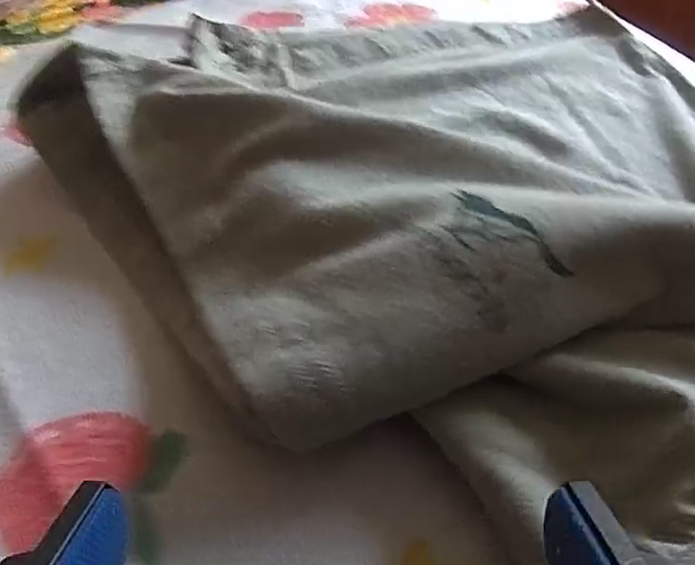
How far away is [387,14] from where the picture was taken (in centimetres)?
31.9

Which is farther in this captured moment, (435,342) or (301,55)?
(301,55)

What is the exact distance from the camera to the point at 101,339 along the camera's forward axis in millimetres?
171

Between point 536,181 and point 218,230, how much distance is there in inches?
3.77

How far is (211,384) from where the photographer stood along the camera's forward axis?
160 millimetres

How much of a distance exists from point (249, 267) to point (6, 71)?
0.219m

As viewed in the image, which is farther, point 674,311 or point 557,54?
point 557,54

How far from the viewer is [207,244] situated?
7.02 inches

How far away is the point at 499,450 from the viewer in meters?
0.141

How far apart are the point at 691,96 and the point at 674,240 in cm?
14.9

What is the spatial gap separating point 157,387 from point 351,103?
13.8 centimetres

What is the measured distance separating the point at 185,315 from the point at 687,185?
7.28 inches

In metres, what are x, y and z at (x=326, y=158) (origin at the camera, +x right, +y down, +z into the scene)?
(-0.006, -0.037, 0.190)

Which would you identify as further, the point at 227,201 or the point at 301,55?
the point at 301,55

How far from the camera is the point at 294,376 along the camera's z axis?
14.0 cm

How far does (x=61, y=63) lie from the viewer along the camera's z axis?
21.4cm

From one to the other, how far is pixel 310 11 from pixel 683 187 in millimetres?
205

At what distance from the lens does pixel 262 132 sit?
0.627 feet

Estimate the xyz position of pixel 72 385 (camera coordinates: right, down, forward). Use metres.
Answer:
(-0.073, 0.026, 0.160)

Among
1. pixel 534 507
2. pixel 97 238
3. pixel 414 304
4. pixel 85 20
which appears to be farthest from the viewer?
pixel 85 20

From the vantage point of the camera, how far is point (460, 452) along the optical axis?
0.467ft

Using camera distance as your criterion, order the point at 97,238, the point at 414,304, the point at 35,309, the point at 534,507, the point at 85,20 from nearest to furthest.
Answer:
the point at 534,507
the point at 414,304
the point at 35,309
the point at 97,238
the point at 85,20

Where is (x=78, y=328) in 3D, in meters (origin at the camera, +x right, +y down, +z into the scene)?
(-0.076, 0.012, 0.173)
